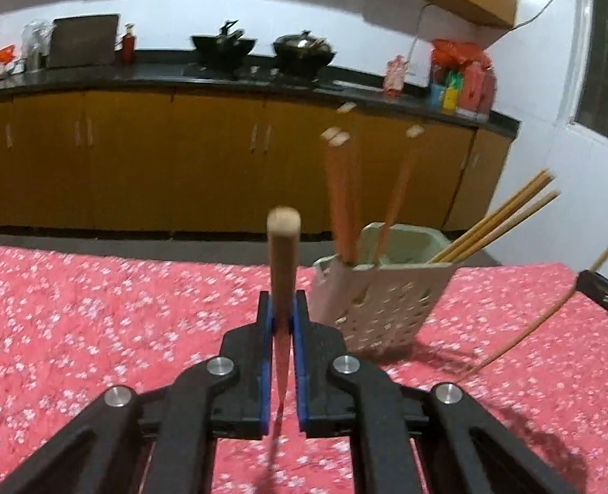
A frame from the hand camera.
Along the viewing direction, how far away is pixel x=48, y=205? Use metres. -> 1.205 m
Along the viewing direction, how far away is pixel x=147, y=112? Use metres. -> 1.137 m
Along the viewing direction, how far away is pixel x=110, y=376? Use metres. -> 0.268 m
